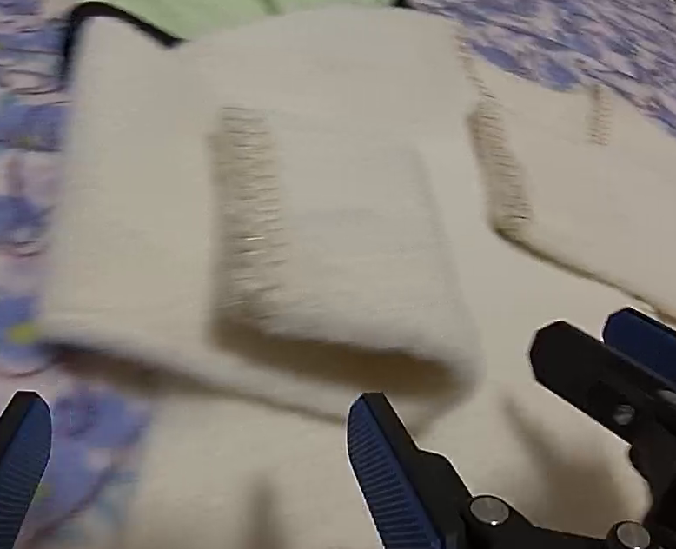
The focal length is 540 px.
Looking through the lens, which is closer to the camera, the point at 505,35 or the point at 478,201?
the point at 478,201

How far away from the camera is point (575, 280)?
307 millimetres

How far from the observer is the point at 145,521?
0.530ft

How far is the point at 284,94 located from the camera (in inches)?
12.51

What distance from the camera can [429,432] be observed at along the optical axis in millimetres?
219

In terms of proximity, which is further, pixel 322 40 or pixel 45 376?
pixel 322 40

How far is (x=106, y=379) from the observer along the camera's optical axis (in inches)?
7.99

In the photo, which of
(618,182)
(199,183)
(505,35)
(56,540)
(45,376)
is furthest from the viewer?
(505,35)

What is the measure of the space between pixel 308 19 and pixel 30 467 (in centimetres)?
35.4

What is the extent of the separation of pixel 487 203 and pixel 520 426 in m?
0.143

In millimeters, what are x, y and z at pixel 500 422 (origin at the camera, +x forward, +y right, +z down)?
(233, 77, 66)

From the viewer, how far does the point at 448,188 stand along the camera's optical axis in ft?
1.042

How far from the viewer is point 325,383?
8.20 inches

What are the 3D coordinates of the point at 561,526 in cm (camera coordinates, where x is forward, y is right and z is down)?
(20.8, 10.8, 10.9)

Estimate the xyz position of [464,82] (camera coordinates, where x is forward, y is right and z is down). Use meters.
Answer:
(0.402, 0.107, -0.148)

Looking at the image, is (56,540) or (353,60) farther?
(353,60)

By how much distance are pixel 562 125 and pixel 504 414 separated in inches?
11.61

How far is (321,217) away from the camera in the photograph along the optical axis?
21.0cm

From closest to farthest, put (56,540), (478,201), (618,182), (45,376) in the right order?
1. (56,540)
2. (45,376)
3. (478,201)
4. (618,182)

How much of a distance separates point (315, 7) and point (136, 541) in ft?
1.211

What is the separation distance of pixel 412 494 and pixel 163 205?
166 millimetres

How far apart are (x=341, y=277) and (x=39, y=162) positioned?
189 mm

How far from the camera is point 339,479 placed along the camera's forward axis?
194mm
